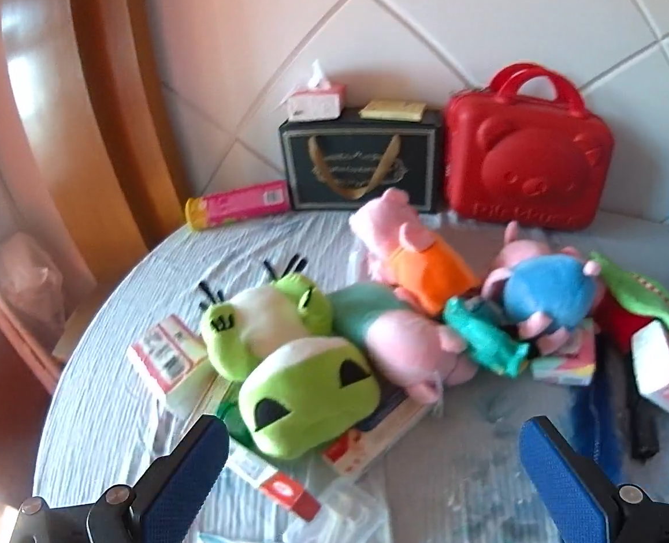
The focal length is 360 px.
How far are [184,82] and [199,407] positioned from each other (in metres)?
0.69

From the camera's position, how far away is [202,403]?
1.204 ft

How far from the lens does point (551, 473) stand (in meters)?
0.07

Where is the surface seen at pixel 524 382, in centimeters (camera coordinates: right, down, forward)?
(22.6, 13.0, 36.7)

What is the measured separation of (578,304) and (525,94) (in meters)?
0.45

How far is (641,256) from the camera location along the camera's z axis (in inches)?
20.34

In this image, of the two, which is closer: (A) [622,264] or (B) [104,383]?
(B) [104,383]

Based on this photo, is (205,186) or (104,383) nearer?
(104,383)

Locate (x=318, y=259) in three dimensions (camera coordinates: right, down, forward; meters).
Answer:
(-0.026, -0.019, 0.588)

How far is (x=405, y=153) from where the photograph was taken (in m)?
0.58

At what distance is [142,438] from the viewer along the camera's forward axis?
37.0 centimetres

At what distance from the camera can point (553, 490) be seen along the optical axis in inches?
2.76

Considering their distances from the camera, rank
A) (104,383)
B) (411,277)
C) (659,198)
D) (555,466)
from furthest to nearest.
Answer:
(659,198) → (104,383) → (411,277) → (555,466)

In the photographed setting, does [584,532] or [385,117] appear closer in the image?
[584,532]

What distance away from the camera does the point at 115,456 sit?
350 mm

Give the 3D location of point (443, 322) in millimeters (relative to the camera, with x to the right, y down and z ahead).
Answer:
(121, 56, 381)

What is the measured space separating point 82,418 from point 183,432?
20.0cm

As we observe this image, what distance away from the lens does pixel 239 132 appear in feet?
2.45

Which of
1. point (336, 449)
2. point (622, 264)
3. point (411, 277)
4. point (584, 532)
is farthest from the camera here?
point (622, 264)

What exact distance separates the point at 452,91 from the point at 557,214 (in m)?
0.31

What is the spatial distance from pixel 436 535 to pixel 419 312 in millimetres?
240

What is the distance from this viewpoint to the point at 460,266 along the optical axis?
41.1 cm

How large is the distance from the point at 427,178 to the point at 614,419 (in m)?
0.49
